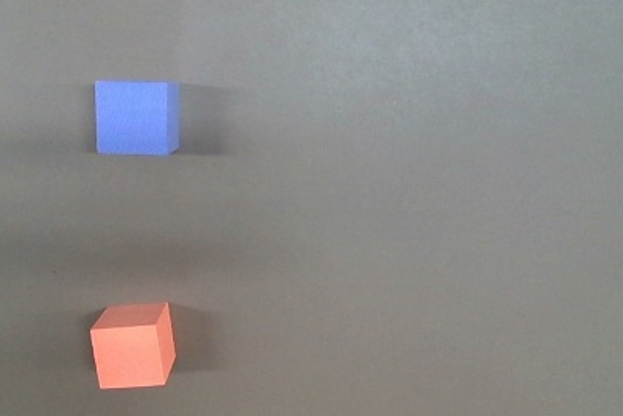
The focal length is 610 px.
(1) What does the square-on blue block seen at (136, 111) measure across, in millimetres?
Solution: 67
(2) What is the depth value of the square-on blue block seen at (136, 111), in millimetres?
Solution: 495
